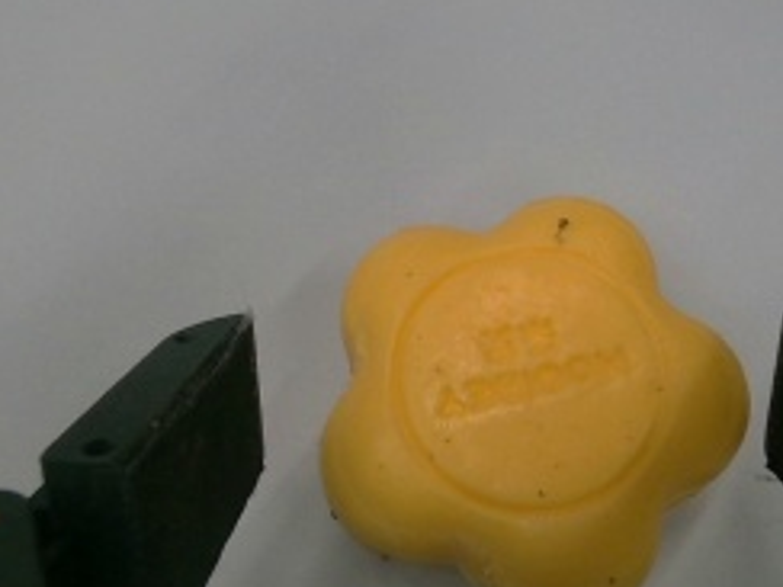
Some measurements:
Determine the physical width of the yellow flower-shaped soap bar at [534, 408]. It measures about 5.9 cm.
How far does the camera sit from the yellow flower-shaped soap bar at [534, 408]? Maybe 9.6 cm.
